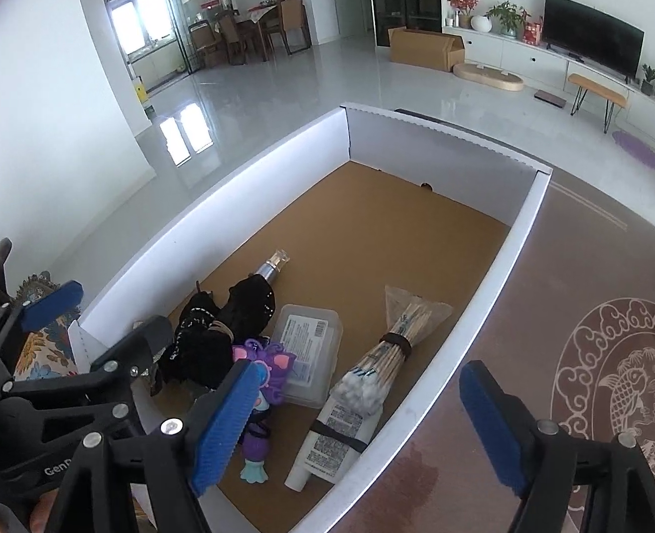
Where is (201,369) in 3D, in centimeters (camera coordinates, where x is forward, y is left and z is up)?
(23.8, 10.9, -8.6)

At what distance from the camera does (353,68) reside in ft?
8.642

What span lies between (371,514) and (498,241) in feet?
1.132

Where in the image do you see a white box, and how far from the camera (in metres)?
(477, 314), 0.195 metres

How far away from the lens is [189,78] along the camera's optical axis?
3.958m

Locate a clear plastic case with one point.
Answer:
(310,344)

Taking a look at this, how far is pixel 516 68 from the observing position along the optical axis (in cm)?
192.5

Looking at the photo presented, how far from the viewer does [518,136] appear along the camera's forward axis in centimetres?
150.5

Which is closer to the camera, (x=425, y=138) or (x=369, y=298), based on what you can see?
(x=369, y=298)

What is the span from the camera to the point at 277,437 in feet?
0.840

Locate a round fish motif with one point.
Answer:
(651, 399)

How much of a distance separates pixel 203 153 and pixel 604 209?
7.718ft

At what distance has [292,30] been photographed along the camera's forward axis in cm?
331.7

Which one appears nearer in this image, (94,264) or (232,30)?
(94,264)

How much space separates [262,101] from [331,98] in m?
0.693

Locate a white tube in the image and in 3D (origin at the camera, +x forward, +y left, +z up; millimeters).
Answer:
(330,444), at (217, 0, -142)

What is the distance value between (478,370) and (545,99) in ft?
9.047

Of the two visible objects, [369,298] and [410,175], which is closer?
[369,298]

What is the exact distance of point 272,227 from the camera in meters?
0.428

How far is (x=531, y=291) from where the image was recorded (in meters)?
0.304

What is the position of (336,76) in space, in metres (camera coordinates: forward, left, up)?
(2.546, -0.044, 1.824)
